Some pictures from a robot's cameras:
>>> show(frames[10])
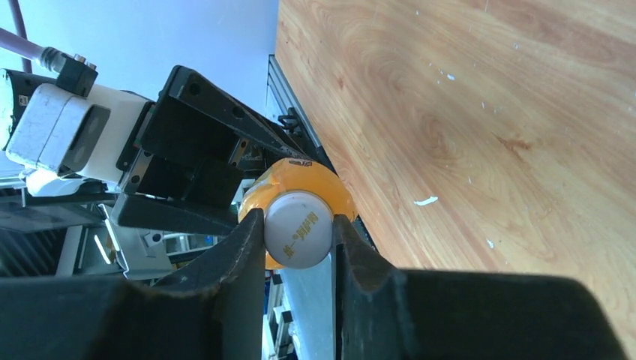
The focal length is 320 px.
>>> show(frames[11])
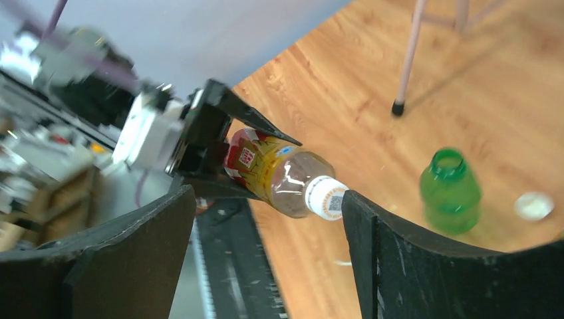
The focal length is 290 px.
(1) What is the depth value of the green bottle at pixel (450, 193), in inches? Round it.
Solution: 11 inches
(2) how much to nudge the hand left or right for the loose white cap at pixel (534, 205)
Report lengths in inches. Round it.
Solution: right by 12 inches
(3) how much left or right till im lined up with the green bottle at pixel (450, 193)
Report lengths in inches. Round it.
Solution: right by 7 inches
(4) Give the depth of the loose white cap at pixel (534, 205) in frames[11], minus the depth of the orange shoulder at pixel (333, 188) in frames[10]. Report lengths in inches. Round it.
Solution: 7 inches
